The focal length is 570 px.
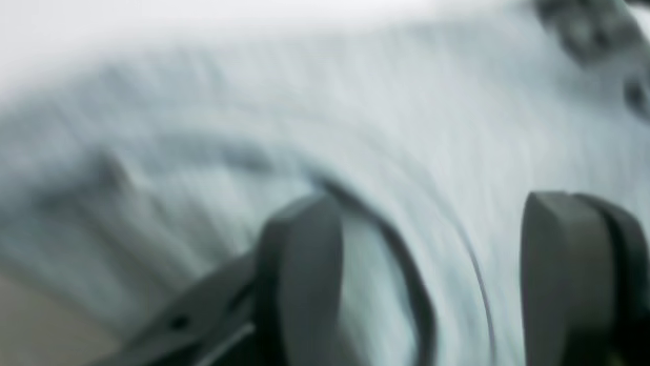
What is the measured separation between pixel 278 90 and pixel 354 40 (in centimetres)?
3.9

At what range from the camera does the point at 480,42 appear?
24.1 centimetres

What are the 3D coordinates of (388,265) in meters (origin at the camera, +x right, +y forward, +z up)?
(0.023, 0.201, -0.029)

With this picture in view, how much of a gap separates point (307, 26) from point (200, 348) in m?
0.18

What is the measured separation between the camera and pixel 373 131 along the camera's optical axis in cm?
22.2

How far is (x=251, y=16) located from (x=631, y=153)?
0.16 meters

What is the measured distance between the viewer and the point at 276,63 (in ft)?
0.75

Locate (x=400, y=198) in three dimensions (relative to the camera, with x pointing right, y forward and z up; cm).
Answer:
(2.8, 21.1, -0.6)

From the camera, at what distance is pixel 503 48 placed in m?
0.24

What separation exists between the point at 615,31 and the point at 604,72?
2.2 centimetres

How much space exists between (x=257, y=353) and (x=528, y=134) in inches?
6.90

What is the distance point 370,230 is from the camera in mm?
204

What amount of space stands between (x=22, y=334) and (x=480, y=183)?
0.16 m

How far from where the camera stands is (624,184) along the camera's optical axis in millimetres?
226

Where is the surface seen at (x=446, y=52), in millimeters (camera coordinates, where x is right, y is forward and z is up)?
(50, 238, 53)

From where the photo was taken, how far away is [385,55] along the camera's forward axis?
235 millimetres

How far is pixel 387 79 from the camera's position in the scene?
0.761 feet

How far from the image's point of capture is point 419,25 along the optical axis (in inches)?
9.49
